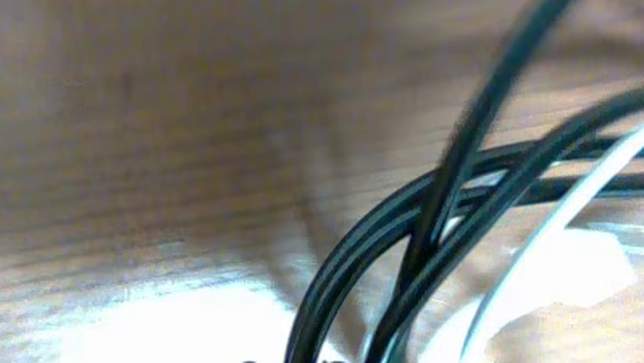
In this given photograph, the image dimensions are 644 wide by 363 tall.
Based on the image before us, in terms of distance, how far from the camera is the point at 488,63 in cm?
11.3

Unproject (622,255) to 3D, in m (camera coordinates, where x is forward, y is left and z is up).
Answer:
(0.123, -0.069, -0.017)

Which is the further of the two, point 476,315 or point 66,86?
point 476,315

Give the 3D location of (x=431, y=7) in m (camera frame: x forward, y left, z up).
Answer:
(0.108, -0.022, 0.035)

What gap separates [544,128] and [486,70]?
18mm

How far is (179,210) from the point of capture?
0.106 m

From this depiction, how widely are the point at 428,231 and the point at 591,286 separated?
0.049m

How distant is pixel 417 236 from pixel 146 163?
56mm

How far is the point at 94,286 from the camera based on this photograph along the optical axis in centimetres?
10.6

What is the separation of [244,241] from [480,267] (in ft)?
0.173

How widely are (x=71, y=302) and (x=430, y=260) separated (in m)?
0.075

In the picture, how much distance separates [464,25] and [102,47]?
0.072m

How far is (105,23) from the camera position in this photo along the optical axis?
3.82 inches

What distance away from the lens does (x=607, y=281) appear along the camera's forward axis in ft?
0.408

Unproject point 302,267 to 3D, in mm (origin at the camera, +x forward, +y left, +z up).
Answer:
(114, 4, -19)

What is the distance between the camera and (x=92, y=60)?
0.098 m

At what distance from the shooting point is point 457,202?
10.7cm

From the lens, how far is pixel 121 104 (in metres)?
0.100

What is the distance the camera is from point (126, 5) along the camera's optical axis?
97 millimetres

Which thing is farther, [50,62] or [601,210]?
[601,210]
